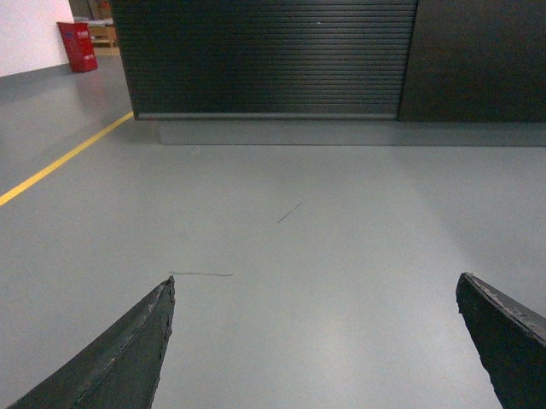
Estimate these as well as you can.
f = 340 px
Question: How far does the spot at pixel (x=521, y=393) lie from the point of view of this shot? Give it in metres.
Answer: 0.074 m or so.

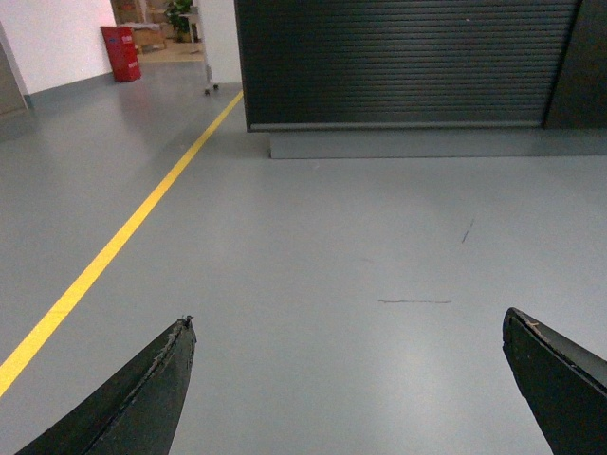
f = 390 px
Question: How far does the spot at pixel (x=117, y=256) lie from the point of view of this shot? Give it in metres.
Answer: 1.136 m or so.

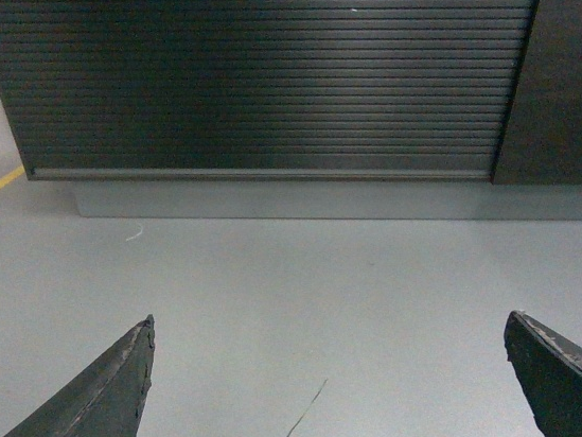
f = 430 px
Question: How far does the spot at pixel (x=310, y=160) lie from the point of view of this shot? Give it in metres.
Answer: 1.177 m or so.

